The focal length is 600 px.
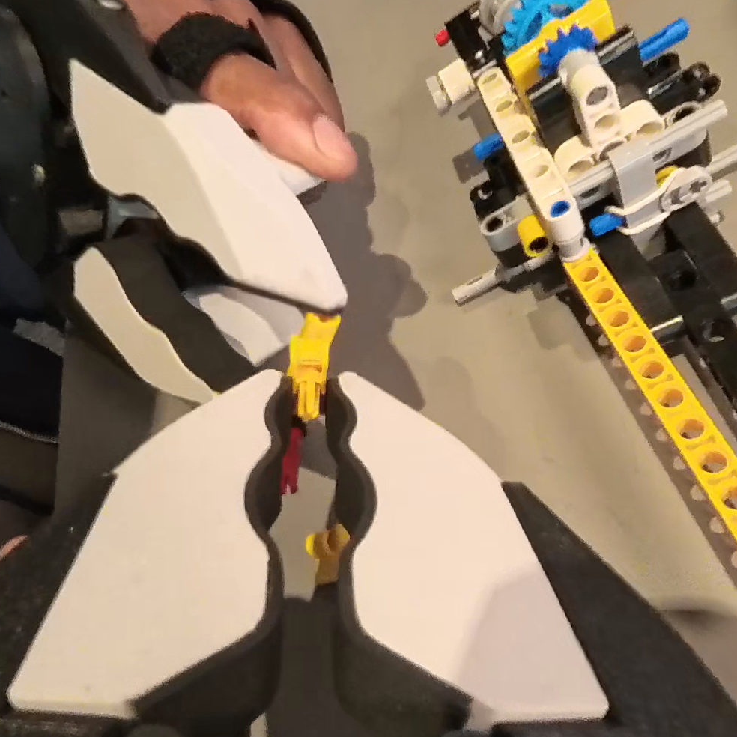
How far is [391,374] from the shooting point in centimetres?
20.5

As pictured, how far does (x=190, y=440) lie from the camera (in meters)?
0.10

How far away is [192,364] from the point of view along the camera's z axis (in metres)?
0.16

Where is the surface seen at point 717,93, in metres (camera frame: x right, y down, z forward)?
(0.102, -0.081, 0.199)

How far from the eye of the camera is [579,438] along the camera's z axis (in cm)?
16.3

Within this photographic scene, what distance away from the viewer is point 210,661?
63 mm

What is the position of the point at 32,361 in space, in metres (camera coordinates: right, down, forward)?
(-0.195, -0.004, 0.332)

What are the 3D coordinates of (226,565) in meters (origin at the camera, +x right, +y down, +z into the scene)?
(-0.019, 0.026, 0.076)

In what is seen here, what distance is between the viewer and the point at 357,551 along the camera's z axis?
0.266 feet

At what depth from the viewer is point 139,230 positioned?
7.70 inches

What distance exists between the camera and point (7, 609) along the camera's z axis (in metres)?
0.07

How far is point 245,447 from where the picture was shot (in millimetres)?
99
